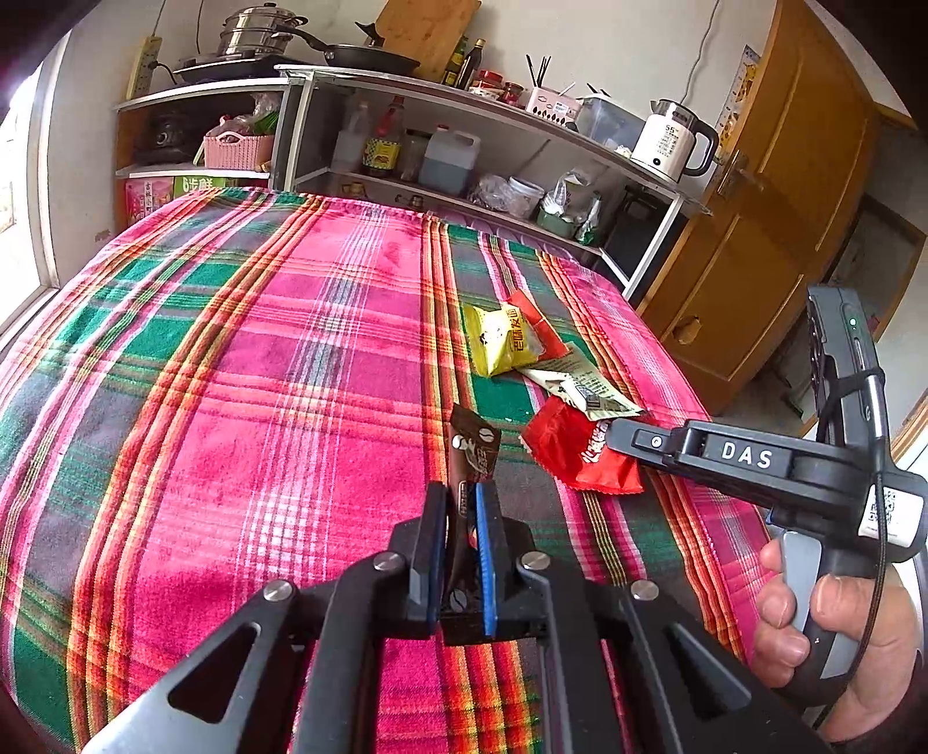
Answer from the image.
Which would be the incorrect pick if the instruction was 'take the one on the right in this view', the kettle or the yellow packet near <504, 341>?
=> the yellow packet
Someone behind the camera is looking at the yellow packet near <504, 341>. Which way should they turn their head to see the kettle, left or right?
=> right
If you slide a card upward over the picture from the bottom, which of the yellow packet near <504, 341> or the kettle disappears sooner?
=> the yellow packet
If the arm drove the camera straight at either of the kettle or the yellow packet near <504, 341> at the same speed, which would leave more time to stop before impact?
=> the kettle
